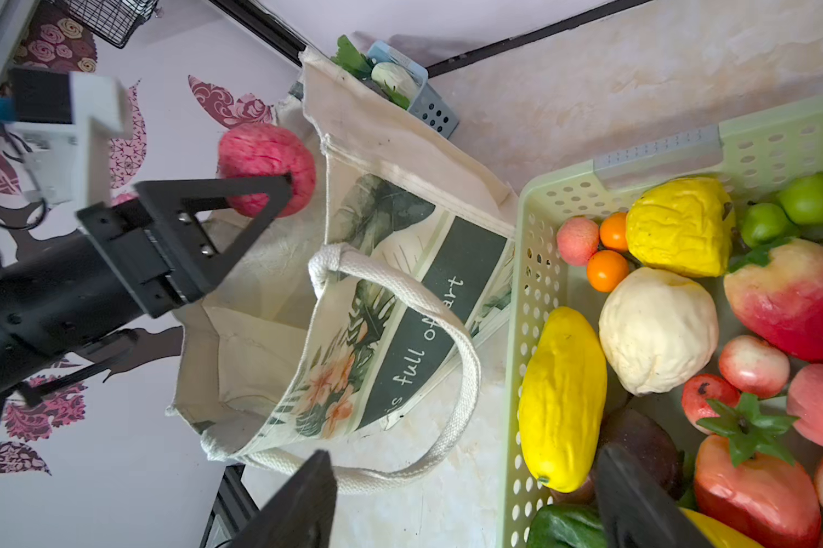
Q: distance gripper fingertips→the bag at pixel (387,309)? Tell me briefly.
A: 206 millimeters, roughly.
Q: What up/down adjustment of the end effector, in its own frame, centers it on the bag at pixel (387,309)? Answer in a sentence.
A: Go 79 millimeters down.
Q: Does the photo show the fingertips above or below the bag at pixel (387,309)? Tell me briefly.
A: In the photo, the fingertips are below the bag at pixel (387,309).
